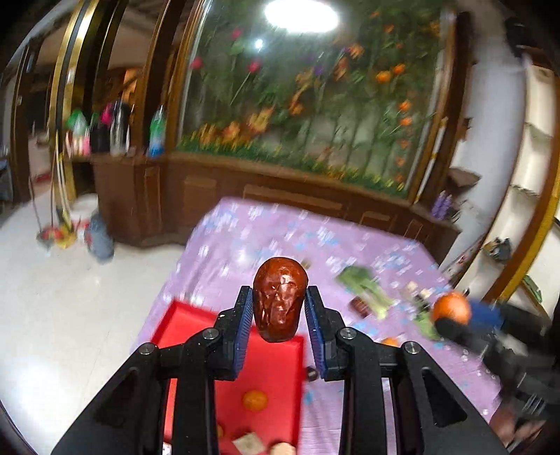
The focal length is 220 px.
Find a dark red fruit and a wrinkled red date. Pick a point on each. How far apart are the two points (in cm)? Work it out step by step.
Dark red fruit: at (361, 306), depth ≈ 43.7 cm
Wrinkled red date: at (280, 303), depth ≈ 10.7 cm
Gap in the image plane ≈ 21.9 cm
Depth gap = 43.7 - 10.7 = 33.0 cm
Distance = √(gap in the image plane² + depth gap²) = √(21.9² + 33.0²) = 39.6 cm
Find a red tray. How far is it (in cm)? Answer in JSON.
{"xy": [277, 371], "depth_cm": 30.0}
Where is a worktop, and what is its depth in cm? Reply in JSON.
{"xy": [245, 242], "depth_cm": 58.4}
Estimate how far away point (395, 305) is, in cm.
48.7
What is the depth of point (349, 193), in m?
1.41
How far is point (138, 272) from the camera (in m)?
1.28
